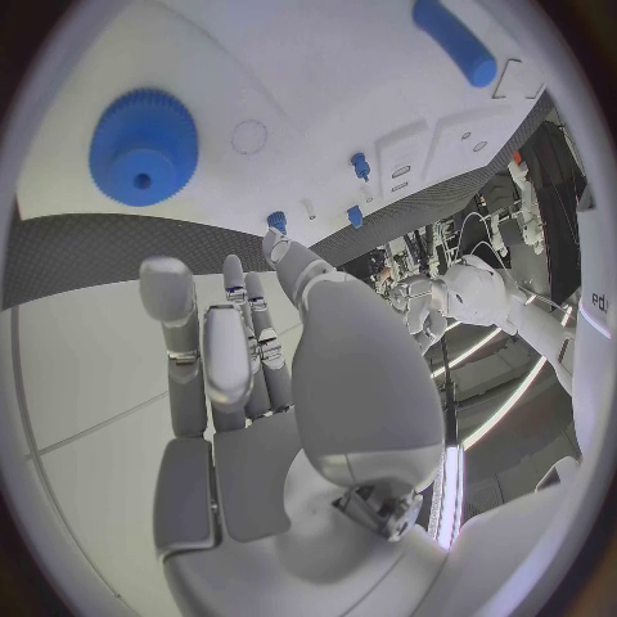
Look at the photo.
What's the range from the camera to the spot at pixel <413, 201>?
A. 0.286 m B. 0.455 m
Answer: A.
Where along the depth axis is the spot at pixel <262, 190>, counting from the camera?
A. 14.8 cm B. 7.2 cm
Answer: A.
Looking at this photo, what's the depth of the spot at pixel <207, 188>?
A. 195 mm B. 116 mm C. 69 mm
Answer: B.
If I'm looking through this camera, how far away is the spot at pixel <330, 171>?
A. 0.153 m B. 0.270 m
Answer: A.
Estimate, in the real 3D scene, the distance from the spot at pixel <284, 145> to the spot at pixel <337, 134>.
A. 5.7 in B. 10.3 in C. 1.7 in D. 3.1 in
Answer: C.
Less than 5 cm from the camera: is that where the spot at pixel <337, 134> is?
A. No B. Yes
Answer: A.
